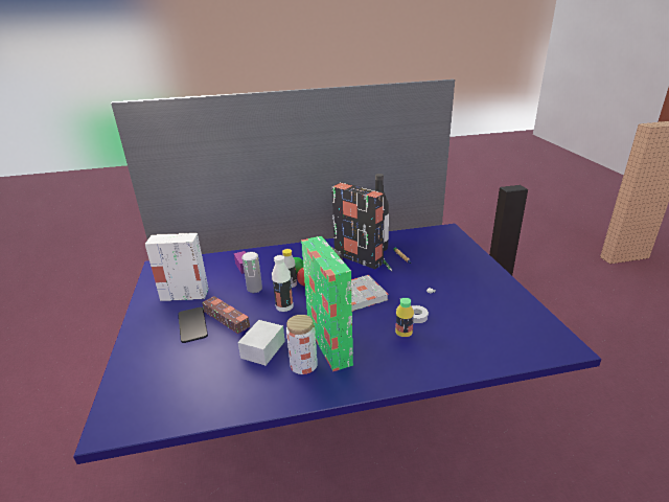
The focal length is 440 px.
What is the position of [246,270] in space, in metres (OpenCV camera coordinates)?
(-0.292, 0.064, 1.450)

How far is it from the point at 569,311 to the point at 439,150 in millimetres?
1364

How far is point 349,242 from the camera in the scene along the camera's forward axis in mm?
1631

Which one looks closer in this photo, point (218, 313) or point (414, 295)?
point (218, 313)

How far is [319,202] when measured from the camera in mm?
1913

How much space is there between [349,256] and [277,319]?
0.428 metres

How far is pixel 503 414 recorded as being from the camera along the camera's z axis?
1921mm

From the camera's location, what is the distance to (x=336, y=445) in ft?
5.956

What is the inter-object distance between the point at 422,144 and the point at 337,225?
1.876 feet

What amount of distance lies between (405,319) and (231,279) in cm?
66.8

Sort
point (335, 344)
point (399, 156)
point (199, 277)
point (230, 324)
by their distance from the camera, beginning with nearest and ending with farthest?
point (335, 344) → point (230, 324) → point (199, 277) → point (399, 156)

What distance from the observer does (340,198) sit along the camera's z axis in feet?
5.169

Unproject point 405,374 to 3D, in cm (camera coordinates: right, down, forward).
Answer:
(18.2, 31.9, 113.1)

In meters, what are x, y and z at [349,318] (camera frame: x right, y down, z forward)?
(0.038, 0.168, 1.091)

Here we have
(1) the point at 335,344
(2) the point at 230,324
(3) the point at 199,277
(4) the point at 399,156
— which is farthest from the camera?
(4) the point at 399,156

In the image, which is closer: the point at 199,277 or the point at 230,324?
the point at 230,324

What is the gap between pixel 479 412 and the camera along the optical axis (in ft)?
6.349

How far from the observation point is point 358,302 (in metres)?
1.380

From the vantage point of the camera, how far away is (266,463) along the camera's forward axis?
175.0 centimetres

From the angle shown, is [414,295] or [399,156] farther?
[399,156]

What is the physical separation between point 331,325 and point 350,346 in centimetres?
9.6

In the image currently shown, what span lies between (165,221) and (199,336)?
0.714 m

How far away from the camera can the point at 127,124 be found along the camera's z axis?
5.311ft
